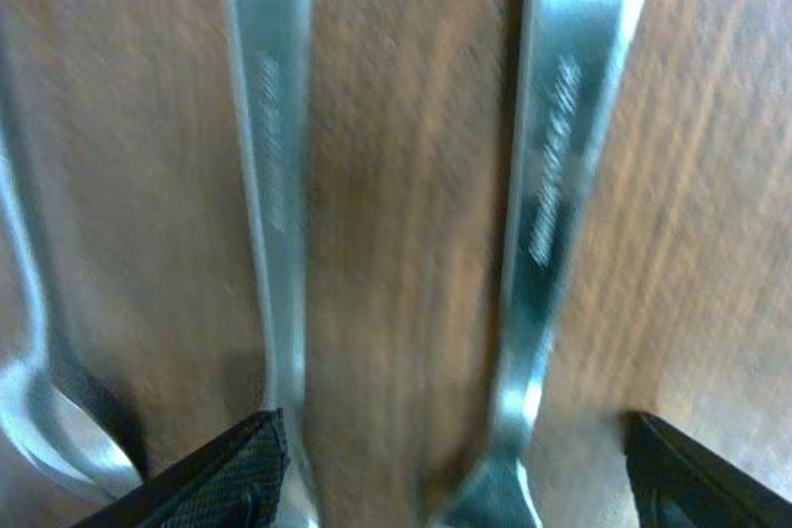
The straight-line distance between the gripper tips and the spoon at (x=66, y=424) is 12.0 centimeters.
The straight-line distance between the gripper tips and the thin metal utensil at (x=578, y=30) is 7.6 centimeters.
